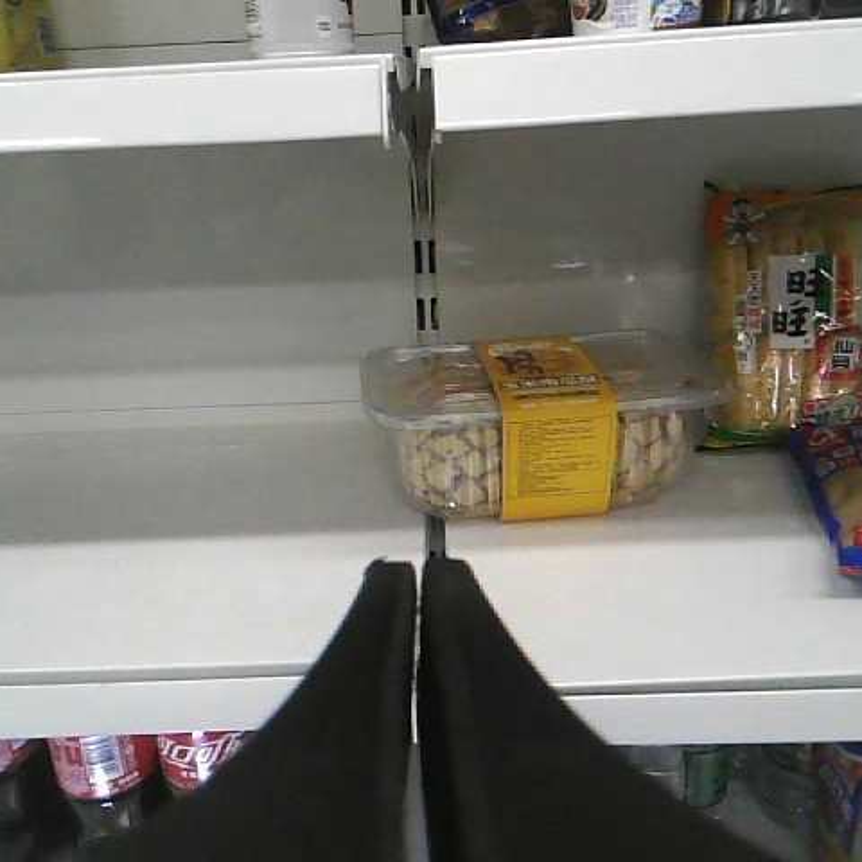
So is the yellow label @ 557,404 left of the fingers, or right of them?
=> right
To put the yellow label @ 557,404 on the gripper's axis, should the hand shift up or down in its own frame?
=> down
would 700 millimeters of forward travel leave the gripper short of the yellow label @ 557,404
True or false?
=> false
